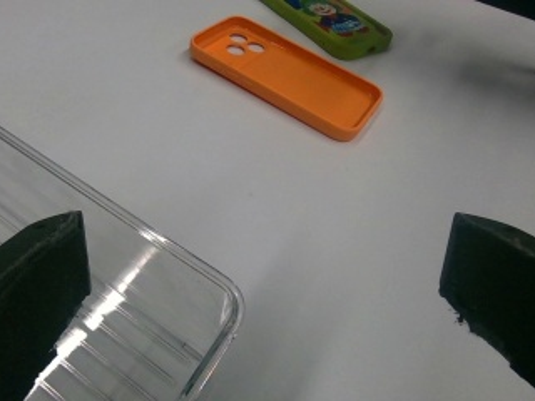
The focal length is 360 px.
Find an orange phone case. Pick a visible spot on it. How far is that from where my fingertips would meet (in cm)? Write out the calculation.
Where the fingertips would meet: pixel (263, 224), depth ≈ 11.4 cm
Orange phone case: pixel (288, 76), depth ≈ 30.7 cm
Forward = object depth − fingertip depth = 30.7 − 11.4 = 19.3 cm
Right of the fingertips ≈ 3.8 cm
Down from the fingertips ≈ -11.3 cm
Distance = √(forward² + right² + down²) = √(19.3² + 3.8² + (-11.3)²) = 22.7 cm
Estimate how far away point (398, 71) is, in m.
0.342
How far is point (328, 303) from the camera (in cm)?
18.9
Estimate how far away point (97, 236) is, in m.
0.193
